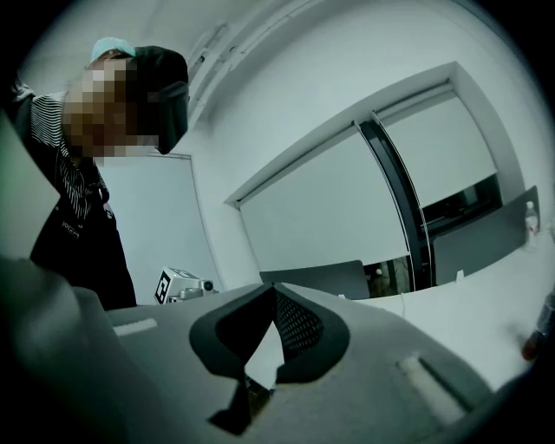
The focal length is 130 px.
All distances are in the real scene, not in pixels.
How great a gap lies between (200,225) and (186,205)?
0.232 metres

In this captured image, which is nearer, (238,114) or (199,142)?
(238,114)

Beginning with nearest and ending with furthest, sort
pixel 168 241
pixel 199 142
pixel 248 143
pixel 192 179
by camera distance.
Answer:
pixel 168 241, pixel 248 143, pixel 192 179, pixel 199 142

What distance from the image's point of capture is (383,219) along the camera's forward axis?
636 millimetres

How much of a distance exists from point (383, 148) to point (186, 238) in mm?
1620

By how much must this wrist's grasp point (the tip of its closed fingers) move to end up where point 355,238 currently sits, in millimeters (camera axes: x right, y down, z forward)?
(512, 66, 647)

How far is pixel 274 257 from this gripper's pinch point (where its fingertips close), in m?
1.134

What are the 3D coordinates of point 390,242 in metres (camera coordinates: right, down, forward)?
(0.674, 0.130, 0.616)

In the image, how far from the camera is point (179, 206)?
1.028 metres

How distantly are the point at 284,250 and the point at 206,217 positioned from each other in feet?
2.645

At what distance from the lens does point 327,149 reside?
796 millimetres

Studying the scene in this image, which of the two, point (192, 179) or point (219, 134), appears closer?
point (192, 179)

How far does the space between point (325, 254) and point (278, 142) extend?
2.862ft

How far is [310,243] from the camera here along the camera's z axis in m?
0.960

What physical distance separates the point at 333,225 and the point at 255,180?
75.8 centimetres

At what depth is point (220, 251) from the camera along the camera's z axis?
1179 mm

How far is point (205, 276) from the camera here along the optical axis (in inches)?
40.18

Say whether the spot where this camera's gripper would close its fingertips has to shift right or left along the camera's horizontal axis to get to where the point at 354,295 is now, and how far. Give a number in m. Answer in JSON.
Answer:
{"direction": "right", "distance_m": 0.452}

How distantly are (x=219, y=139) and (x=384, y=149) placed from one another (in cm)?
161.7

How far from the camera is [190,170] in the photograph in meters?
1.197

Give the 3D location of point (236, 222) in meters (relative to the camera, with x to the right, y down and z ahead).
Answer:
(-0.438, 0.024, 1.410)

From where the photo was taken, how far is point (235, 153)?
1.174m

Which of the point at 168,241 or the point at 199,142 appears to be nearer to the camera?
the point at 168,241

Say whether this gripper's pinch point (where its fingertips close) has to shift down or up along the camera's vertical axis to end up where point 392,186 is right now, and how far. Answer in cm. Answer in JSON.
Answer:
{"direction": "up", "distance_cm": 25.5}

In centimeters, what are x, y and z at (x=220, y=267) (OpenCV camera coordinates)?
(-51.2, 43.9, 112.2)

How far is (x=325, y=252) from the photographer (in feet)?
2.916

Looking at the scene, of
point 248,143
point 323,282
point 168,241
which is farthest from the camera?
point 248,143
